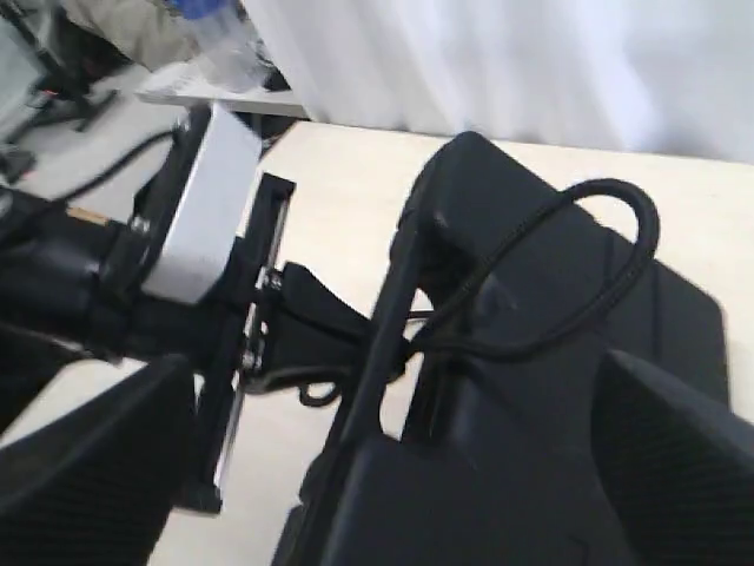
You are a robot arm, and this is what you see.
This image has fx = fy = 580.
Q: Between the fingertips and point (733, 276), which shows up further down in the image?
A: the fingertips
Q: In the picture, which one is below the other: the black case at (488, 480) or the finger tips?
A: the black case at (488, 480)
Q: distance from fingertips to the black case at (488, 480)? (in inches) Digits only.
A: 6.0
